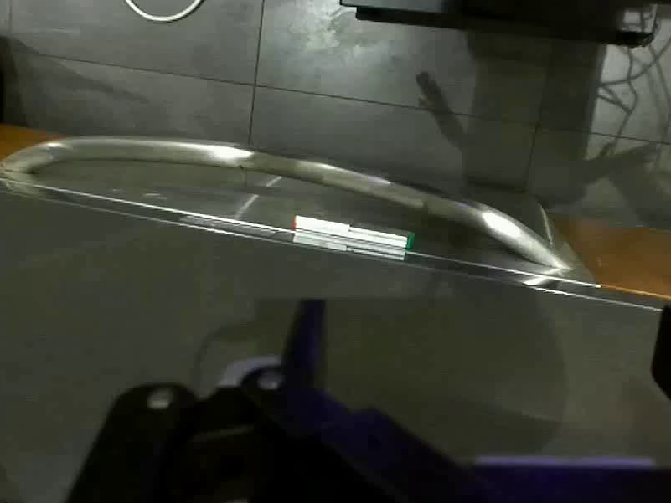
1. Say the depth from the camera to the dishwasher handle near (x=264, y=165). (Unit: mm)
around 635mm
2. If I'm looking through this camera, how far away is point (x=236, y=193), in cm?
around 59.0cm
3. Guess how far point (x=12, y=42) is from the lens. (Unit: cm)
around 151.4cm
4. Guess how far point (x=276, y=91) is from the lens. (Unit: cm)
around 138.1cm
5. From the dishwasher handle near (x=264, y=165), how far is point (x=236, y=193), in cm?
around 6.0cm
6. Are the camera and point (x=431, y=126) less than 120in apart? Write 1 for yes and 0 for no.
1
